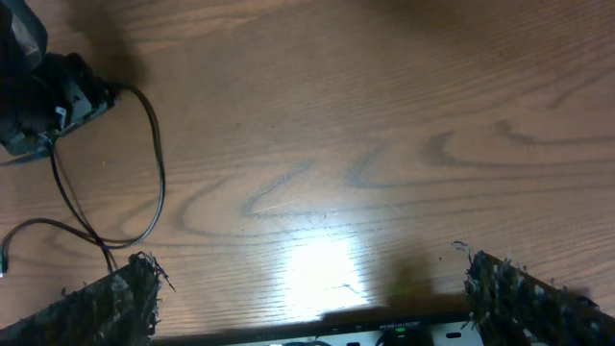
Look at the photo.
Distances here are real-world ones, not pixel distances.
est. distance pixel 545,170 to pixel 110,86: 21.0 inches
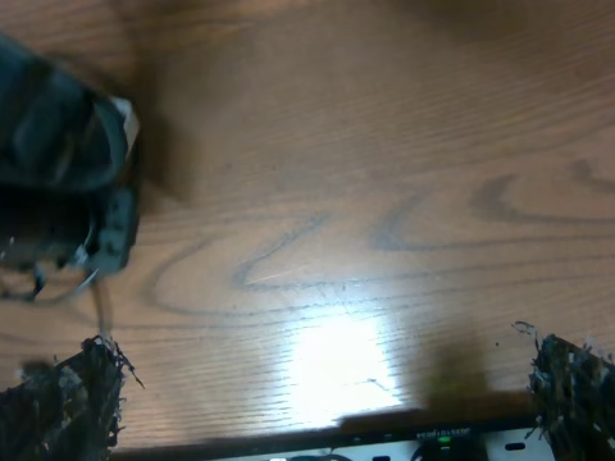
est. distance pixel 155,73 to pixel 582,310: 17.1 inches
